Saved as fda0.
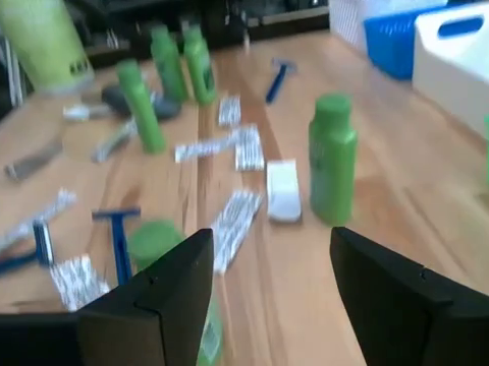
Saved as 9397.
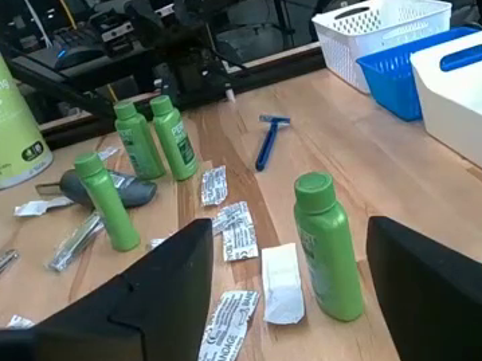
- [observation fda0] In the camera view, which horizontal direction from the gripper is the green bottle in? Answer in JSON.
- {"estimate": "right"}
